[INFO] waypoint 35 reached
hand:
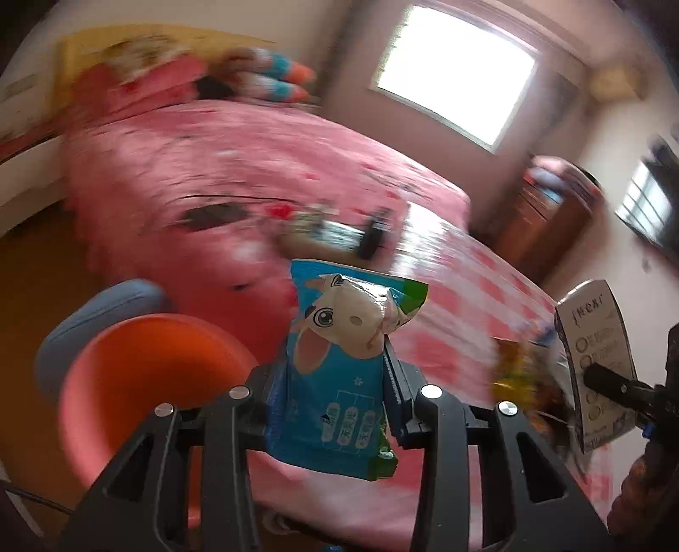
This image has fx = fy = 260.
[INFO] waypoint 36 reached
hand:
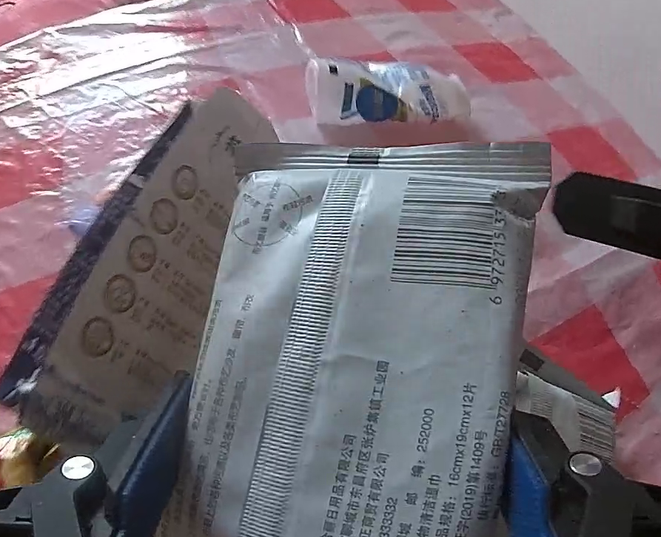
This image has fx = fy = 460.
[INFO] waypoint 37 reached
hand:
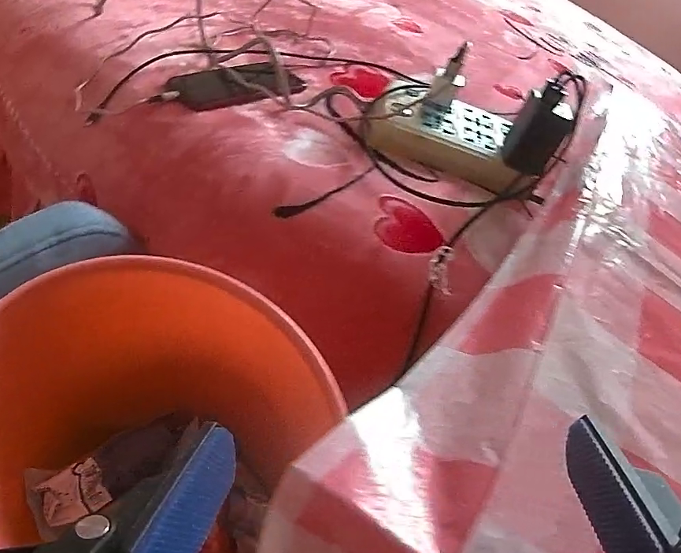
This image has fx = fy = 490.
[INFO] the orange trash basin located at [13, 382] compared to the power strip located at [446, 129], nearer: the orange trash basin
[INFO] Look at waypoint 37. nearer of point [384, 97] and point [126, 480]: point [126, 480]
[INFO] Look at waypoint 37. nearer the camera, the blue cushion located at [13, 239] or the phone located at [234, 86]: the blue cushion
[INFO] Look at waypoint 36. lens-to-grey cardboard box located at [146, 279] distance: 129 mm
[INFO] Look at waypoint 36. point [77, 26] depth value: 302 mm
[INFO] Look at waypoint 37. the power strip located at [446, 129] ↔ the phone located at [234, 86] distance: 207 mm
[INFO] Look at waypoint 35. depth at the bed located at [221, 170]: 593 mm
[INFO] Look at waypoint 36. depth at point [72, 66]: 269 mm
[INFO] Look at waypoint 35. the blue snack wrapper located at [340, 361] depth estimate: 92 mm
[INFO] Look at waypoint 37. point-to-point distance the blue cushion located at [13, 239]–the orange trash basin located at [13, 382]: 104 mm
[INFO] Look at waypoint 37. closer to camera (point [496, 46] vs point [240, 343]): point [240, 343]
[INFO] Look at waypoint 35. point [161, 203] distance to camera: 407 mm
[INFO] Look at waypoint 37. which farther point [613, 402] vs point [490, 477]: point [613, 402]
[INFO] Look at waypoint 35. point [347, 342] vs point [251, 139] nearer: point [347, 342]
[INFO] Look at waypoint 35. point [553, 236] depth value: 1228 mm
